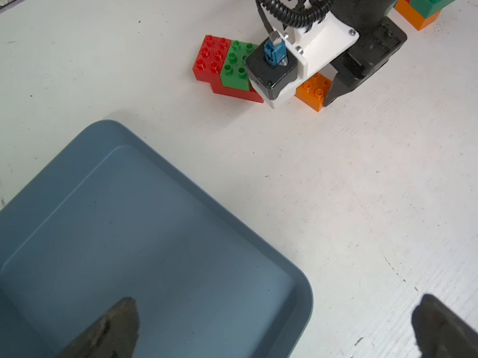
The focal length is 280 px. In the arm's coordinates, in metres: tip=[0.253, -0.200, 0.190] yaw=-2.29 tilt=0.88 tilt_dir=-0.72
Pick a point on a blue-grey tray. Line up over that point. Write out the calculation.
Blue-grey tray: at (78, 251)
Where the gripper would land: (280, 292)
Gap right in the picture ≈ -0.199 m
Gap up in the picture ≈ 0.036 m
Picture right, in the arm's axes = (cos(yaw), sin(yaw)) = (cos(-2.29), sin(-2.29)) = (-0.659, -0.752)
Picture up, in the arm's axes = (-sin(yaw), cos(yaw)) = (0.752, -0.659)
Move = gap right × picture right + gap up × picture up = -0.199 × (-0.659, -0.752) + 0.036 × (0.752, -0.659) = (0.158, 0.126) m
Goal = tip + move = (0.253, -0.200) + (0.158, 0.126) = (0.411, -0.074) m
Length of the move = √(0.158² + 0.126²) = 0.202 m
Lined up before moving (within 0.02 m)? 0.202 ≥ 0.02, so no
